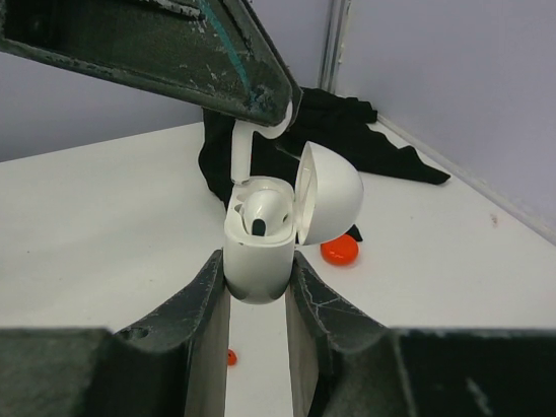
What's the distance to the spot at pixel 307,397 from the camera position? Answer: approx. 8.4cm
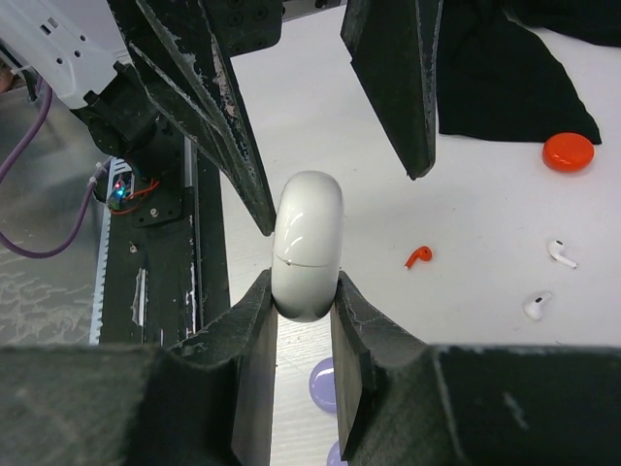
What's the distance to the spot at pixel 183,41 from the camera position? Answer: approx. 9.8cm
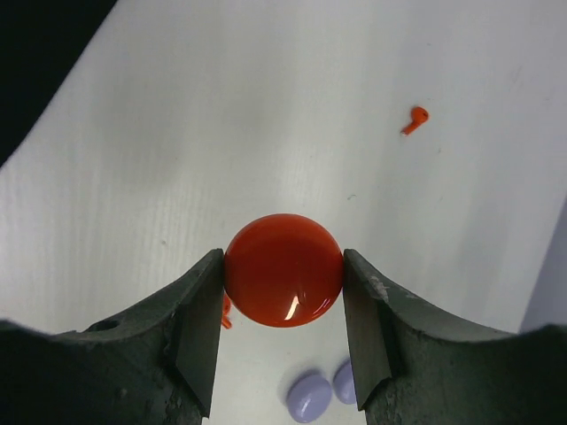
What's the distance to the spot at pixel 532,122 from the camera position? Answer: approx. 45.6cm
